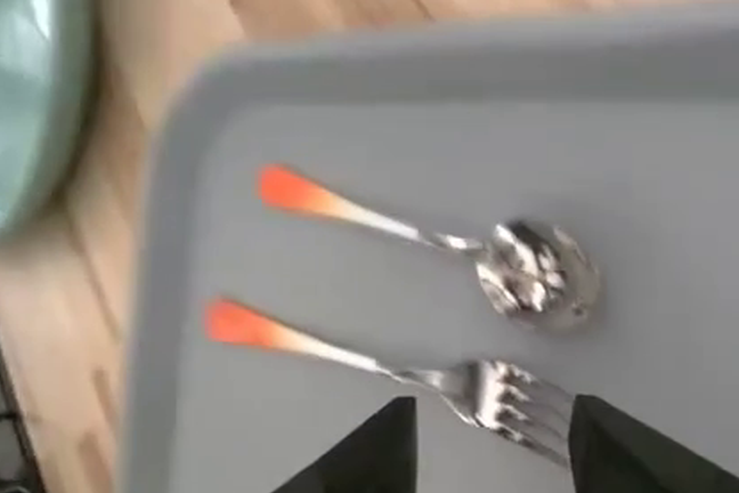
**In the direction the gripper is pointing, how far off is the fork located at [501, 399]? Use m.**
0.095m

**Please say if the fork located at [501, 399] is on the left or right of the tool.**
Right

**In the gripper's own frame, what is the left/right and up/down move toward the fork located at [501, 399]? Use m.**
Right: 0.012m / down: 0.045m

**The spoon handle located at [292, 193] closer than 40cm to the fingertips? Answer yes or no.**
Yes

